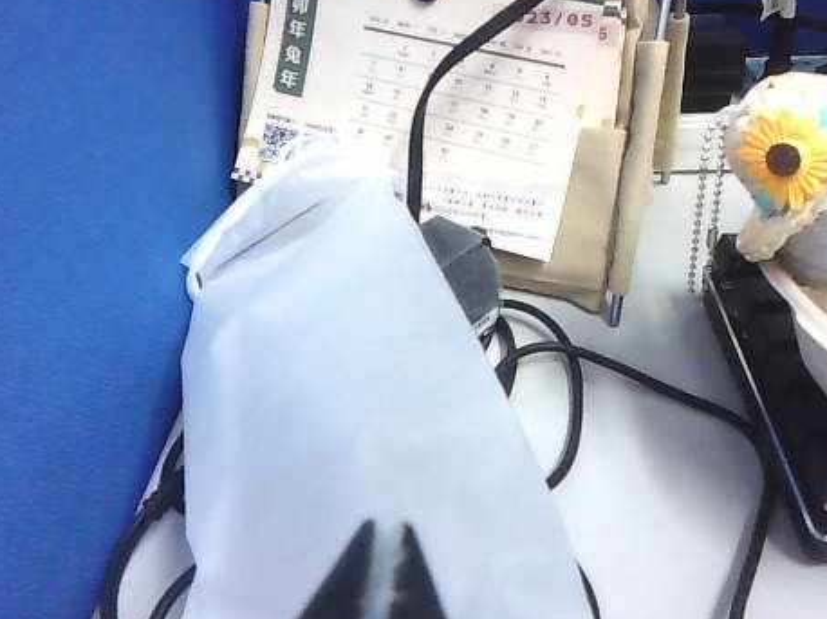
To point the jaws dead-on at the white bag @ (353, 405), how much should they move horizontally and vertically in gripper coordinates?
Left 2.4 cm, down 8.4 cm.
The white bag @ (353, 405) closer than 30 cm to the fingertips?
Yes.
